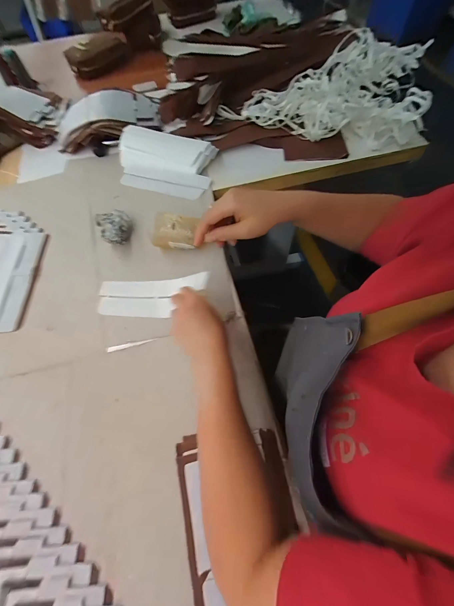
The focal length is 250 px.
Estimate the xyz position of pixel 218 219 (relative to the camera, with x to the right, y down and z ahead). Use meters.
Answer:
(-0.011, -0.104, 0.313)

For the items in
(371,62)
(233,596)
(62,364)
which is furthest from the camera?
(371,62)

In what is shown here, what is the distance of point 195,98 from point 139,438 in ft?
2.670

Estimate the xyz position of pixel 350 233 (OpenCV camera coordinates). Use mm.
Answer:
(175, -98, 357)

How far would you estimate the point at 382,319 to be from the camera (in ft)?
0.674

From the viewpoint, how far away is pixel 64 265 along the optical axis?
0.520m

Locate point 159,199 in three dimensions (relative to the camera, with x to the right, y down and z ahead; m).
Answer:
(-0.158, -0.242, 0.589)

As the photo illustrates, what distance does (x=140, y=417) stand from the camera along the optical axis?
1.367 feet

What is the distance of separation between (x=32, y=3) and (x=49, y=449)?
2.318m

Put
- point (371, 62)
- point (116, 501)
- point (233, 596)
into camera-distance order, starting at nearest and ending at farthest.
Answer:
point (233, 596), point (116, 501), point (371, 62)

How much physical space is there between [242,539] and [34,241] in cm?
63.4

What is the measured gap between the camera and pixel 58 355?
0.423 m

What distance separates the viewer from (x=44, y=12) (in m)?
1.437

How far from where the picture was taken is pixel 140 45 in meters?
0.966

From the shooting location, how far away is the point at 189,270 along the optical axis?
18.71 inches

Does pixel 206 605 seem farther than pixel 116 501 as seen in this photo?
No

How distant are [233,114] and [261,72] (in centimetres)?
15.0

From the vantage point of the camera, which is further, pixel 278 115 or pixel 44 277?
pixel 278 115

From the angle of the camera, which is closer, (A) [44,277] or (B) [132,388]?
(B) [132,388]

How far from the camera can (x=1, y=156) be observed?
0.706 meters

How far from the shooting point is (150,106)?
73.4 centimetres

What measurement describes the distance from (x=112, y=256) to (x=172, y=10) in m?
1.224

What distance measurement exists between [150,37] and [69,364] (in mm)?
1198
